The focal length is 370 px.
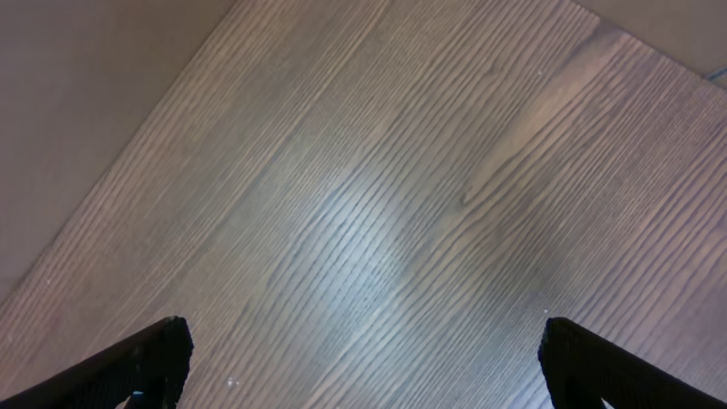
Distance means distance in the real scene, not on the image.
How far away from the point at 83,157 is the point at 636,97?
2.057 feet

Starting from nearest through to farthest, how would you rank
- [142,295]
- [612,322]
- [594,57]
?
[612,322]
[594,57]
[142,295]

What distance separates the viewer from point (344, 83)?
0.437m

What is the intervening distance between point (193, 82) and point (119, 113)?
93mm

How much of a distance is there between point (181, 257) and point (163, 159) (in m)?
0.125

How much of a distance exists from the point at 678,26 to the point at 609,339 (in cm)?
33.5

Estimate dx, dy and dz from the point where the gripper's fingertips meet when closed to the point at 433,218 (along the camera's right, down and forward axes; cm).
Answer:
(8.1, -1.8, 31.4)

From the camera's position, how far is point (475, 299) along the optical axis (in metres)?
0.395

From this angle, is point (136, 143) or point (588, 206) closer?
point (588, 206)

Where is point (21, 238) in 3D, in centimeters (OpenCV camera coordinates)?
(-40.0, 4.1, 43.0)

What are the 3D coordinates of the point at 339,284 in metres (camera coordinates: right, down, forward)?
(-0.024, 0.092, 0.416)

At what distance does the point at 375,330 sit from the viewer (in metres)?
0.406

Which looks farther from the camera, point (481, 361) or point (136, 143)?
point (136, 143)

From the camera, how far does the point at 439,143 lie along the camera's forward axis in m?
0.416

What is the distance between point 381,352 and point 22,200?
0.429 metres

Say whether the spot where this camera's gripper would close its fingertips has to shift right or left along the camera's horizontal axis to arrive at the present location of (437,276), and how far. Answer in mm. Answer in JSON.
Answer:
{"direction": "right", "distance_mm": 85}

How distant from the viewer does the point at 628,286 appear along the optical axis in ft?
1.233

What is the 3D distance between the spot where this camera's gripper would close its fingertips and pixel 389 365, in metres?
0.339

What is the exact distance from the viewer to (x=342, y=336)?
1.347 feet

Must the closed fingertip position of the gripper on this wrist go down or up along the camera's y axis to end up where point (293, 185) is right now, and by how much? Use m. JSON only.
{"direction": "up", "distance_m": 0.055}

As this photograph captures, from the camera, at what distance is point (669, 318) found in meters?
0.368

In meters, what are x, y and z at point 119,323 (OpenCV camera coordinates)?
(-0.295, 0.148, 0.449)

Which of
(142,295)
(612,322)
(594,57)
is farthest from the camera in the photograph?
(142,295)

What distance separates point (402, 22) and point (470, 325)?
1.161 feet

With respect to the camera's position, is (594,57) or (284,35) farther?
(284,35)

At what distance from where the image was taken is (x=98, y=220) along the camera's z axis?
46.5 cm

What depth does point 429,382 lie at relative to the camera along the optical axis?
39.4 cm
